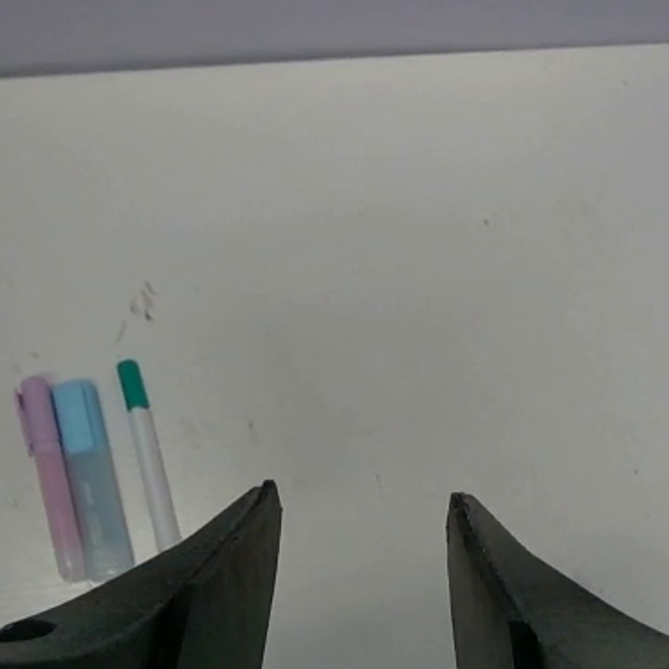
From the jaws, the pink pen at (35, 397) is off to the left as seen in the photo.
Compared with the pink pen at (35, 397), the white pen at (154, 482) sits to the right in the photo.
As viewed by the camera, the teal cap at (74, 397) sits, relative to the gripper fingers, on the left.
